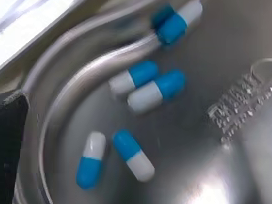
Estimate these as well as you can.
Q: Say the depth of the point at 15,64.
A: about 5.6 inches
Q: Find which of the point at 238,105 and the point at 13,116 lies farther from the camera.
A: the point at 238,105
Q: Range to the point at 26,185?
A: about 5.3 inches
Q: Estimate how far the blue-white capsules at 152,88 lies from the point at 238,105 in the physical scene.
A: about 1.4 inches
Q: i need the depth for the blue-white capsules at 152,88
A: about 5.9 inches
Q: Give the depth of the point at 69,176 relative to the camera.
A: about 5.7 inches
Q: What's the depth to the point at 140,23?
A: about 5.8 inches
